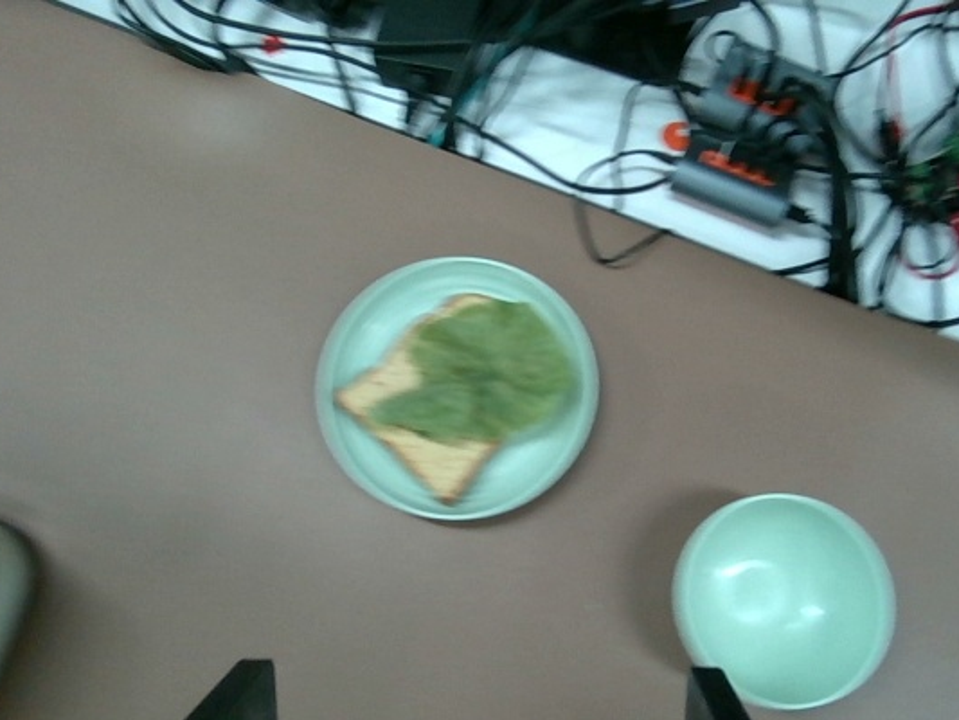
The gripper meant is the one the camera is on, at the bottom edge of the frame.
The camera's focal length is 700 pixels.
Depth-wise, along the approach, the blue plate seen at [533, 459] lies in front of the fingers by 35 cm.
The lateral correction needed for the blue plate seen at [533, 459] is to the right.
